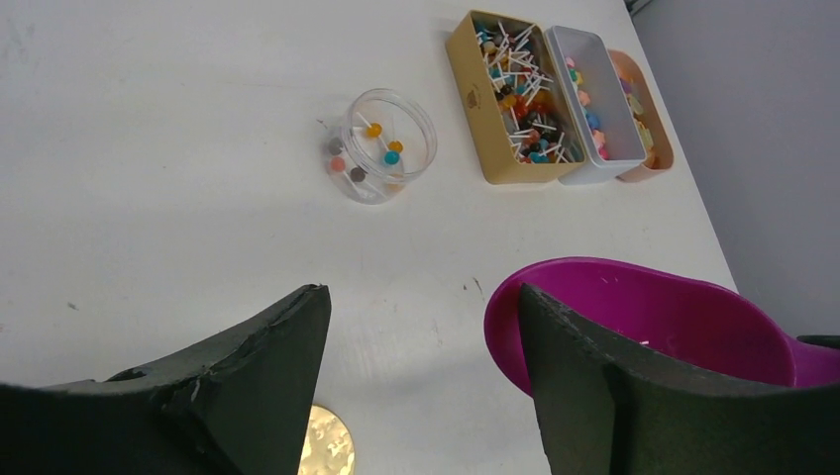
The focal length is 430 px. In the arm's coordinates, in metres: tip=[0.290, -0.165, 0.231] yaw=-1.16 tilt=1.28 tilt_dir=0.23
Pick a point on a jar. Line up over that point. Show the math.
Jar: at (380, 145)
Going straight down, the gripper lands at: (280, 350)
Offset right in the image: about 0.067 m
Offset up in the image: about 0.192 m
Image right, in the arm's axes = (cos(yaw), sin(yaw)) = (cos(-1.16), sin(-1.16)) = (0.399, -0.917)
Image up, in the arm's axes = (-sin(yaw), cos(yaw)) = (0.917, 0.399)
Move = offset right * image right + offset up * image up = 0.067 * (0.399, -0.917) + 0.192 * (0.917, 0.399) = (0.203, 0.015) m
Goal = tip + move = (0.290, -0.165) + (0.203, 0.015) = (0.493, -0.150) m
Distance to move = sqrt(0.203^2 + 0.015^2) = 0.204 m
Lined up before the move (within 0.02 m)? 0.204 >= 0.02, so no
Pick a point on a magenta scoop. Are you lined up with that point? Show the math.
Magenta scoop: at (686, 317)
Going straight down, the gripper lands at: (280, 350)
Offset right in the image: about 0.097 m
Offset up in the image: about -0.004 m
Image right, in the arm's axes = (cos(yaw), sin(yaw)) = (cos(-1.16), sin(-1.16)) = (0.399, -0.917)
Image up, in the arm's axes = (-sin(yaw), cos(yaw)) = (0.917, 0.399)
Move = offset right * image right + offset up * image up = 0.097 * (0.399, -0.917) + (-0.004) * (0.917, 0.399) = (0.035, -0.091) m
Goal = tip + move = (0.290, -0.165) + (0.035, -0.091) = (0.325, -0.256) m
Distance to move = sqrt(0.035^2 + (-0.091)^2) = 0.097 m
Lined up (within 0.02 m)? 0.097 >= 0.02, so no
